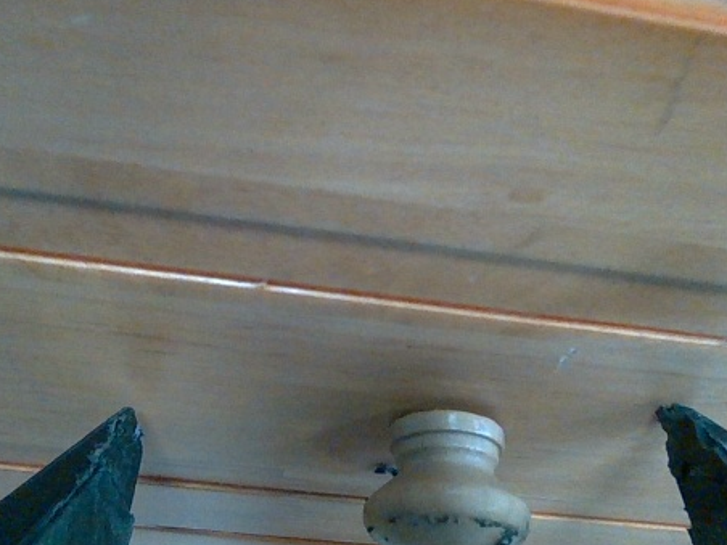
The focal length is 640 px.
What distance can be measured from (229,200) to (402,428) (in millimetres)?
48

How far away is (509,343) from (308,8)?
50 mm

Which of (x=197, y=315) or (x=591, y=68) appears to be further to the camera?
(x=197, y=315)

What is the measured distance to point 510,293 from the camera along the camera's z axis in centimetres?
7.7

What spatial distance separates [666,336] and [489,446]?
29 millimetres

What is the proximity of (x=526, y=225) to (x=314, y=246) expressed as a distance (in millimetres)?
23

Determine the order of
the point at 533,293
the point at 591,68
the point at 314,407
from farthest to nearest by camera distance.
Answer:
the point at 314,407 > the point at 533,293 > the point at 591,68

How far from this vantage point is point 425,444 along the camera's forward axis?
9.3cm

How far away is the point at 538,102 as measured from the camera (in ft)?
0.190

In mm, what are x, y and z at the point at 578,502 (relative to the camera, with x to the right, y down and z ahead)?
(42, 45, 126)

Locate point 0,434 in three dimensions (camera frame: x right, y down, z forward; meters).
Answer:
(-0.064, 0.029, 0.110)

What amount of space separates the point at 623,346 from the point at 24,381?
0.284 ft

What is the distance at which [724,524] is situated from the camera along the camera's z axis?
85mm

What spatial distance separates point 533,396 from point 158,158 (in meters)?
0.063

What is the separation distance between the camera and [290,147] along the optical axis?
61 mm

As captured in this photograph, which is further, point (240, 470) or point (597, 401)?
point (240, 470)

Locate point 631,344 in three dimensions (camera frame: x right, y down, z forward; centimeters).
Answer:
(3.5, 1.0, 8.6)

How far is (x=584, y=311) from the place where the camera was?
8.0 cm

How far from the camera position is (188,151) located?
0.061 meters

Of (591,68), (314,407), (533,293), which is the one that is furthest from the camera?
(314,407)

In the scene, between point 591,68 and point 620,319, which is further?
point 620,319

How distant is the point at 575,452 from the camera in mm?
109

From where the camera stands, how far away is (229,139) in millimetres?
61
